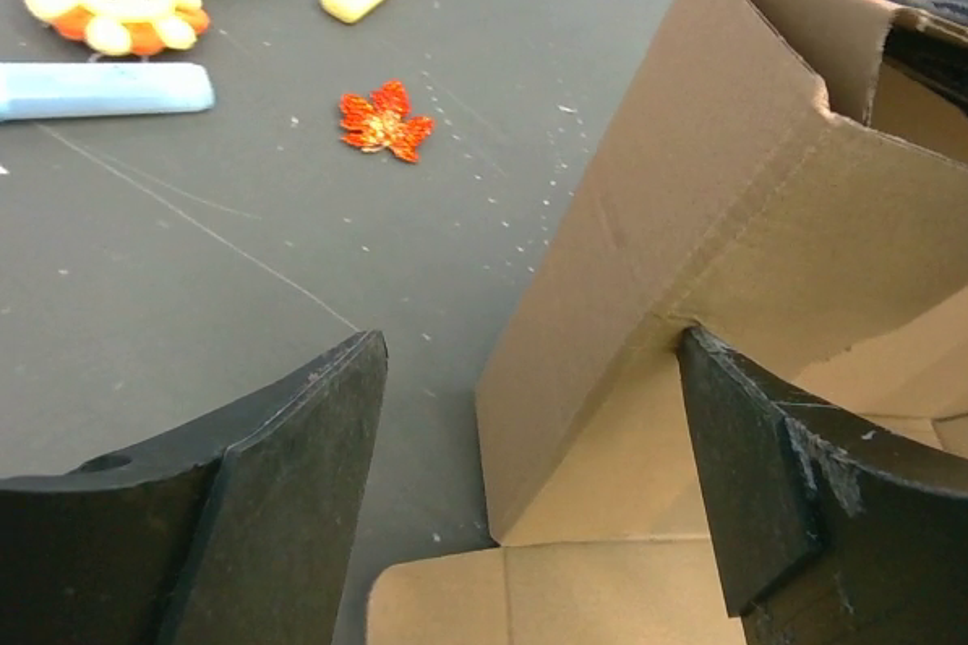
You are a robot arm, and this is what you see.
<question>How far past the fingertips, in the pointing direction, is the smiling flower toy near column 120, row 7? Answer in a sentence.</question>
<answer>The gripper's remaining advance to be level with the smiling flower toy near column 120, row 7 is 17.7 centimeters.</answer>
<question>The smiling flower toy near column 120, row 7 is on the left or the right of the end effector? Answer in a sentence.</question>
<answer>In the photo, the smiling flower toy near column 120, row 7 is found to the left of the gripper.</answer>
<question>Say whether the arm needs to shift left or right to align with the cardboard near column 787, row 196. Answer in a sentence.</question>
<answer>The cardboard near column 787, row 196 lies to the gripper's right.</answer>
